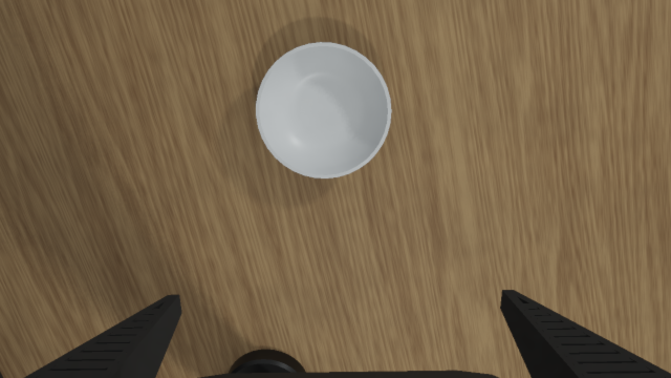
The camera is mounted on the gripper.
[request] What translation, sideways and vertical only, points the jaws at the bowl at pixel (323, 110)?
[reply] Left by 1.3 cm, up by 1.3 cm
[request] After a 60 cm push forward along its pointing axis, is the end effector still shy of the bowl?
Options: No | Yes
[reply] No
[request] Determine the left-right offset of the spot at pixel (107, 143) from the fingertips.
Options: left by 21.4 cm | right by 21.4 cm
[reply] left by 21.4 cm
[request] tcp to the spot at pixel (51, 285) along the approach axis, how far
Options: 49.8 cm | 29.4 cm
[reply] 29.4 cm
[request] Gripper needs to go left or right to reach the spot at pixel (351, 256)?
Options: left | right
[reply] right
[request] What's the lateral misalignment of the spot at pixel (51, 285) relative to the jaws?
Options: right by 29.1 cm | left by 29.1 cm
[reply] left by 29.1 cm
